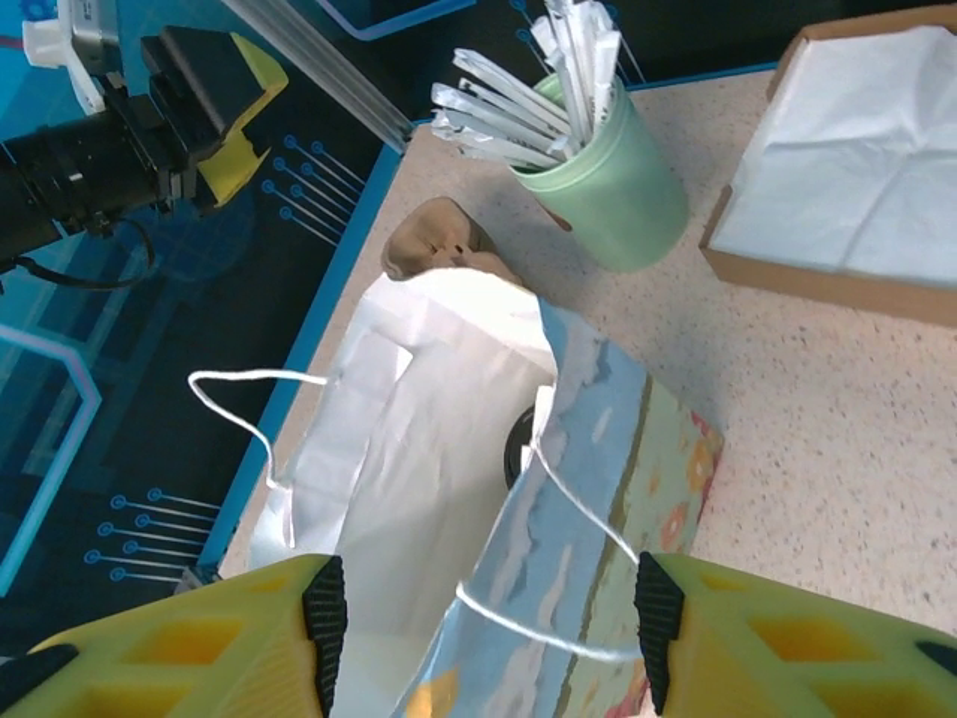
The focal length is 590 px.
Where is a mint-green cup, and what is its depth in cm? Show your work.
Pixel: (616, 195)
Opposite edges: (569, 229), (658, 152)
Apparent size = sqrt((658 - 569)^2 + (229 - 152)^2) = 118 px
Actual size: about 9.5 cm
Distance from the camera = focal length * actual size / apparent size = 590 * 9.5 / 118 = 47.5 cm
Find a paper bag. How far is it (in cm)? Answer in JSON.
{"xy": [446, 355], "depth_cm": 38.4}
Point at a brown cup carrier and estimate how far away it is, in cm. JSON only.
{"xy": [437, 238], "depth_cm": 64.3}
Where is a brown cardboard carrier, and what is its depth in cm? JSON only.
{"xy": [891, 298], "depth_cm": 38.4}
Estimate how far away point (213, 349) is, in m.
0.804
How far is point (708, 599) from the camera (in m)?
0.073
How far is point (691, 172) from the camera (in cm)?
55.3
